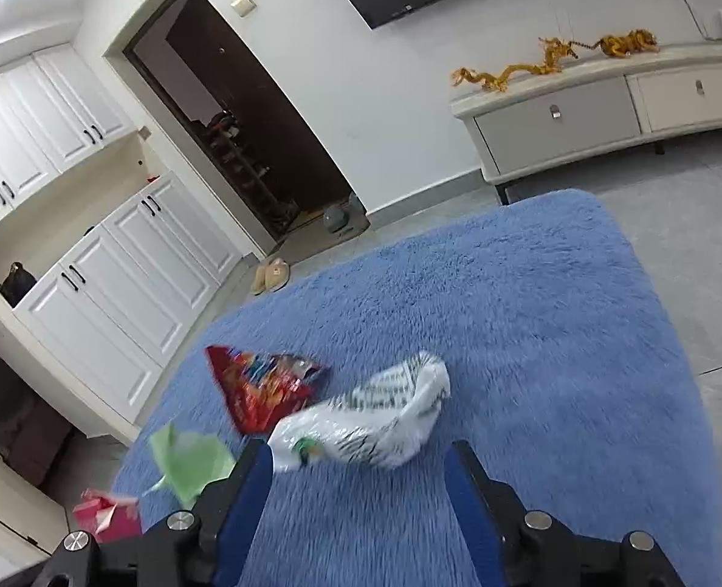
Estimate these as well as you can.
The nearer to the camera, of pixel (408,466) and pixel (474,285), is pixel (408,466).
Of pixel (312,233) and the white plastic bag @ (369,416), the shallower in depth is the white plastic bag @ (369,416).
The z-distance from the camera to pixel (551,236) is 26.6 cm.
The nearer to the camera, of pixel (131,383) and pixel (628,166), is pixel (628,166).
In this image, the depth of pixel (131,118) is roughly 196.4 cm.
